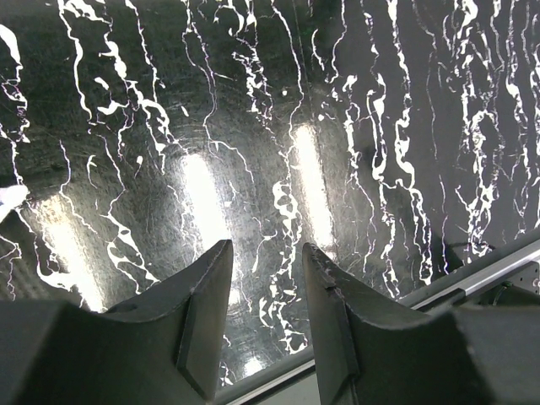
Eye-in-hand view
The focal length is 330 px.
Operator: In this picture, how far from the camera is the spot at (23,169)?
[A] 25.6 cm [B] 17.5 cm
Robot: A
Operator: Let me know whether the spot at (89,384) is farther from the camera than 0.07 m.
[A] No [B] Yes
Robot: A
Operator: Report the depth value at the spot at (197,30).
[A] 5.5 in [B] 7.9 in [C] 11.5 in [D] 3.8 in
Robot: C
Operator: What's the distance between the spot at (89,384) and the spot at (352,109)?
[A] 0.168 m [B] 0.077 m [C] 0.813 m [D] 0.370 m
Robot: D
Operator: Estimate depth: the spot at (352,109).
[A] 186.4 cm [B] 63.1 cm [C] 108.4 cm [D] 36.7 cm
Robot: D
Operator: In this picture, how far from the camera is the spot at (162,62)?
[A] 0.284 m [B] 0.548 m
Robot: A
